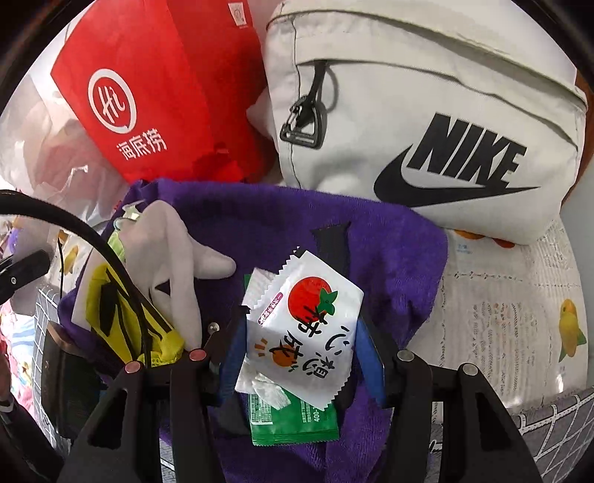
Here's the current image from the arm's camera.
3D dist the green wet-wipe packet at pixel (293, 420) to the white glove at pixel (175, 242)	6 inches.
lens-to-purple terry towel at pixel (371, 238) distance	6 inches.
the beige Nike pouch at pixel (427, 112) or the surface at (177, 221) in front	The beige Nike pouch at pixel (427, 112).
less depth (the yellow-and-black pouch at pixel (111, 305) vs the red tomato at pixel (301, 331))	The red tomato.
